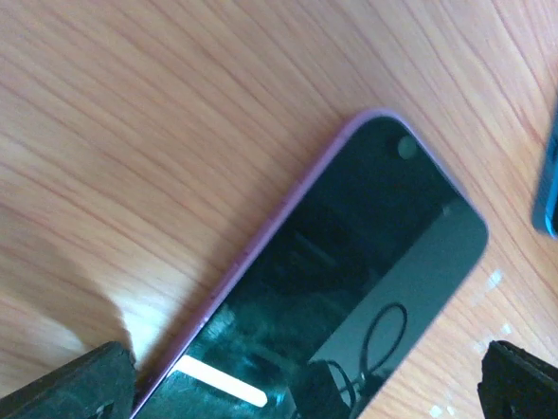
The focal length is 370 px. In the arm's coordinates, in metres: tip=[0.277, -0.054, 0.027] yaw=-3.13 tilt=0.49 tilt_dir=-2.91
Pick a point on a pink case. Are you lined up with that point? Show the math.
Pink case: pixel (299, 189)
Going straight down, the gripper lands at: (282, 334)
Offset right in the image: about 0.007 m
Offset up in the image: about 0.042 m
Image right, in the arm's axes = (cos(yaw), sin(yaw)) = (cos(-3.13), sin(-3.13)) = (-1.000, -0.012)
Image up, in the arm's axes = (-sin(yaw), cos(yaw)) = (0.012, -1.000)
Move = offset right * image right + offset up * image up = 0.007 * (-1.000, -0.012) + 0.042 * (0.012, -1.000) = (-0.006, -0.042) m
Goal = tip + move = (0.277, -0.054) + (-0.006, -0.042) = (0.271, -0.096) m
Distance to move = sqrt((-0.006)^2 + (-0.042)^2) = 0.042 m
Lined up (within 0.02 m)? 0.042 >= 0.02, so no
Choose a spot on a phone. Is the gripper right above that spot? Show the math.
Phone: pixel (335, 289)
Going straight down, the gripper lands at: (282, 334)
Offset right in the image: about 0.017 m
Offset up in the image: about 0.011 m
Image right, in the arm's axes = (cos(yaw), sin(yaw)) = (cos(-3.13), sin(-3.13)) = (-1.000, -0.012)
Image up, in the arm's axes = (-sin(yaw), cos(yaw)) = (0.012, -1.000)
Move = offset right * image right + offset up * image up = 0.017 * (-1.000, -0.012) + 0.011 * (0.012, -1.000) = (-0.017, -0.011) m
Goal = tip + move = (0.277, -0.054) + (-0.017, -0.011) = (0.260, -0.065) m
Distance to move = sqrt((-0.017)^2 + (-0.011)^2) = 0.02025 m
Lined up (within 0.02 m)? 0.02025 >= 0.02, so no
